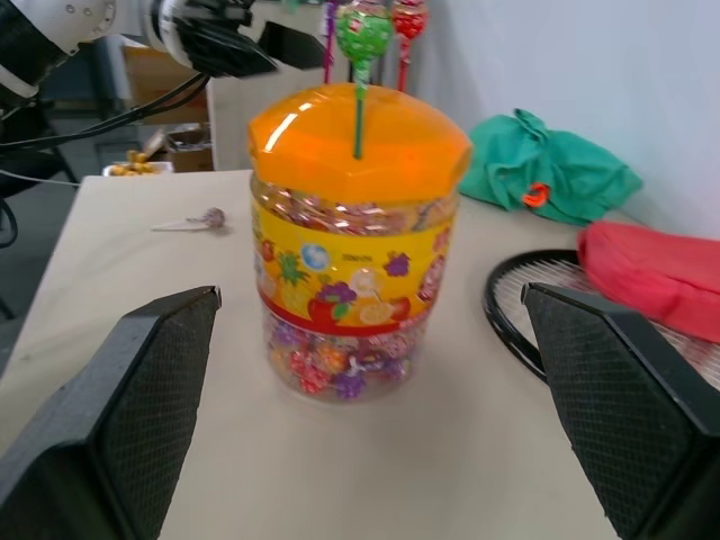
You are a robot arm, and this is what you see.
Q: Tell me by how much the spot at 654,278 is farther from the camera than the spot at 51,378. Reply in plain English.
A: My estimate is 77 mm.
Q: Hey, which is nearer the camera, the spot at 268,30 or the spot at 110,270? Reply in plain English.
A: The nearer one is the spot at 268,30.
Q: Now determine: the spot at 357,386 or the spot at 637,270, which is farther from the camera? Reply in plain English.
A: The spot at 637,270 is further away.
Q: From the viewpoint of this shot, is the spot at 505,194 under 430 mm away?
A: Nope.
